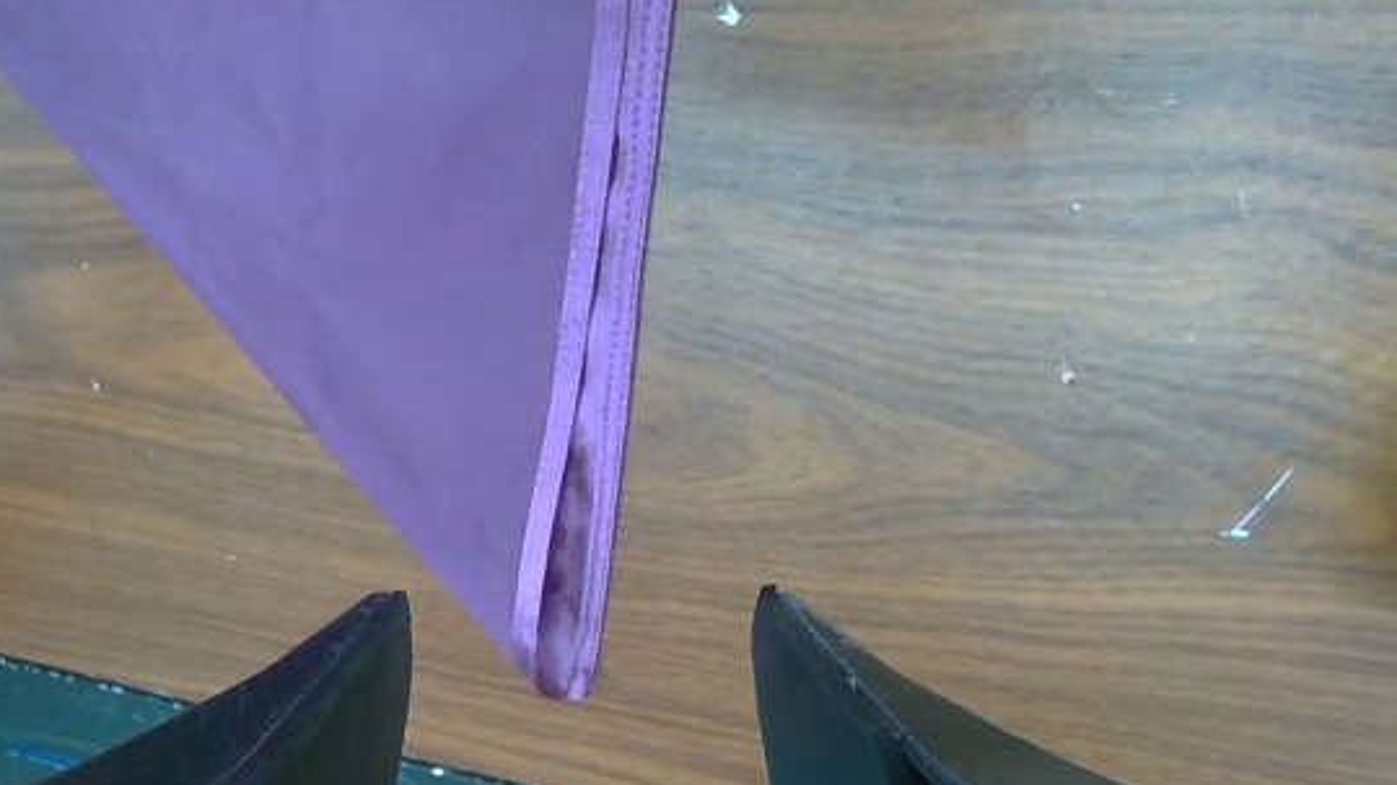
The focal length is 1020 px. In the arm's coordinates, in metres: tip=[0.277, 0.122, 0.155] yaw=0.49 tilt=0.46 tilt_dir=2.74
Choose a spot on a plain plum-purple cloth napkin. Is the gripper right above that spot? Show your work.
Plain plum-purple cloth napkin: pixel (356, 76)
Spot straight below the gripper: (749, 286)
Gap right in the image ≈ -0.109 m
Gap up in the image ≈ 0.049 m
Image right, in the arm's axes = (cos(yaw), sin(yaw)) = (cos(0.49), sin(0.49)) = (0.882, 0.471)
Image up, in the arm's axes = (-sin(yaw), cos(yaw)) = (-0.471, 0.882)
Move = gap right × image right + gap up × image up = -0.109 × (0.882, 0.471) + 0.049 × (-0.471, 0.882) = (-0.119, -0.008) m
New position = tip + move = (0.277, 0.122) + (-0.119, -0.008) = (0.158, 0.114) m
Length of the move = √((-0.119)² + (-0.008)²) = 0.119 m
Lined up (within 0.02 m)? 0.119 ≥ 0.02, so no
